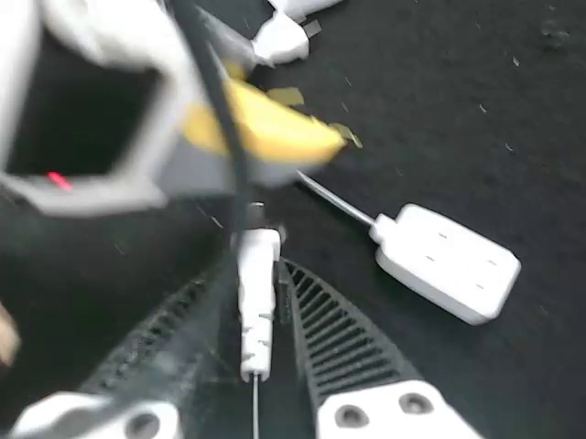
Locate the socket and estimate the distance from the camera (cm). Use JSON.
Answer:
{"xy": [449, 261], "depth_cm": 16.6}

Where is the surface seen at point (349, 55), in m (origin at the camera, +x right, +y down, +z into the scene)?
(0.034, -0.089, 0.234)

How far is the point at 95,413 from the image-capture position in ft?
0.238

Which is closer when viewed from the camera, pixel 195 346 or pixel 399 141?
pixel 195 346

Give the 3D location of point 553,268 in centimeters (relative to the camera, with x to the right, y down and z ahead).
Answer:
(11.8, 2.4, 18.5)

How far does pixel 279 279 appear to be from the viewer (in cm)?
12.2

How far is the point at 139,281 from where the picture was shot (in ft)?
0.595

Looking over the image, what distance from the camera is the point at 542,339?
0.566ft

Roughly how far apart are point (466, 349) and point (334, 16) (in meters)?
0.193

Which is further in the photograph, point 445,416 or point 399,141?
point 399,141

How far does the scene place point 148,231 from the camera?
190mm

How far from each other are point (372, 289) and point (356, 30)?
0.152m

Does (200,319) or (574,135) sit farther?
(574,135)

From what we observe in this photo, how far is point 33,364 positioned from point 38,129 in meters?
0.123

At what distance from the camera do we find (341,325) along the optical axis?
0.099 meters

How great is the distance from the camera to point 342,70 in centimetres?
23.0

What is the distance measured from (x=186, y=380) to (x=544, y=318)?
159 millimetres

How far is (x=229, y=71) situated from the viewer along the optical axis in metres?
0.146
